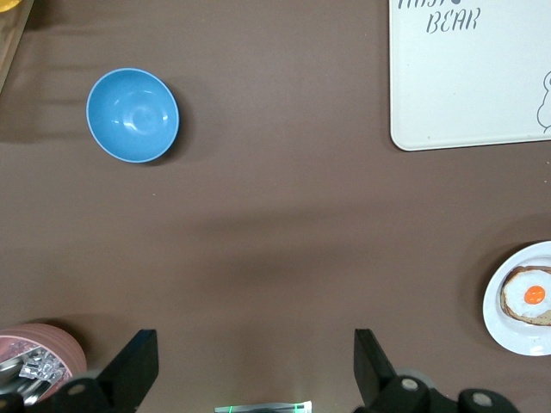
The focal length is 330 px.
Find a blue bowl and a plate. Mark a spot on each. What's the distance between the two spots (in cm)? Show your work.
Blue bowl: pixel (133, 116), depth ≈ 52.2 cm
Plate: pixel (525, 339), depth ≈ 60.7 cm
Offset in the image plane ≈ 78.4 cm
Depth offset = 60.7 - 52.2 = 8.5 cm
Total distance = √(offset in the image plane² + depth offset²) = √(78.4² + 8.5²) = 78.9 cm
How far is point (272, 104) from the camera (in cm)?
53.5
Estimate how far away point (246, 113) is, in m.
0.54
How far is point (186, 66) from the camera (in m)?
0.52
